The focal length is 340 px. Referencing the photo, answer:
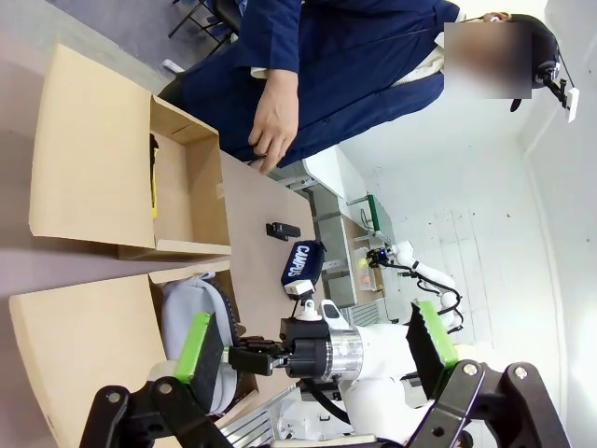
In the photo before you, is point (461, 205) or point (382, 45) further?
point (461, 205)

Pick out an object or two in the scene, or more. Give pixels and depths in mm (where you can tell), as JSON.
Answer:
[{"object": "yellow-black utility knife", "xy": [154, 178]}, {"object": "navy blue pouch", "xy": [300, 264], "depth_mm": 1003}]

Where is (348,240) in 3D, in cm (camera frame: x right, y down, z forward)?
(29.3, 6.7, 198.3)

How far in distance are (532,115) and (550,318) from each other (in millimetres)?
2121

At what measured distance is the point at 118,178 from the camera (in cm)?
37.9

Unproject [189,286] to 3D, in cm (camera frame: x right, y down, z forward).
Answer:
(-15.9, 8.3, 47.1)

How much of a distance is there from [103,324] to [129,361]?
0.05 meters

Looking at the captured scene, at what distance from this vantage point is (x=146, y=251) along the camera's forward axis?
43.8cm

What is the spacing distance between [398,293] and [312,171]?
228.2 cm

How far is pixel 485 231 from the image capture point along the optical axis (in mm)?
3163

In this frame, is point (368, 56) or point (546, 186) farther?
point (546, 186)

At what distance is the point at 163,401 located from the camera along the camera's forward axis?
84 millimetres

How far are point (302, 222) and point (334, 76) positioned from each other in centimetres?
57.3

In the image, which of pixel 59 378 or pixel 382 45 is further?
pixel 382 45

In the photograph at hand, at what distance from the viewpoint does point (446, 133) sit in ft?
10.40

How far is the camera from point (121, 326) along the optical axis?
0.34 m

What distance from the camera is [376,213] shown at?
2050mm

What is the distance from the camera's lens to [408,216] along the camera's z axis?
11.465 ft
